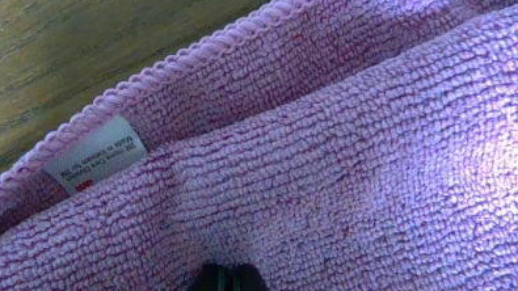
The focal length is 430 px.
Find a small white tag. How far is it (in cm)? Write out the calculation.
Position in the image: (109, 150)
Endpoints: (58, 180), (134, 133)
Size in the image = √((134 - 58)² + (180 - 133)²) = 89 px
True size ≈ 1.9 cm
Depth = focal length · true size / size in the image = 430 · 1.9 / 89 = 9.2 cm
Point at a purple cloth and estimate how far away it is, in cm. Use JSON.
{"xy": [391, 133], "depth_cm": 8.1}
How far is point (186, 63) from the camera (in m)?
0.089
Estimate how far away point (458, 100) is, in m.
0.081
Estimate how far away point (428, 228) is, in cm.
8.6
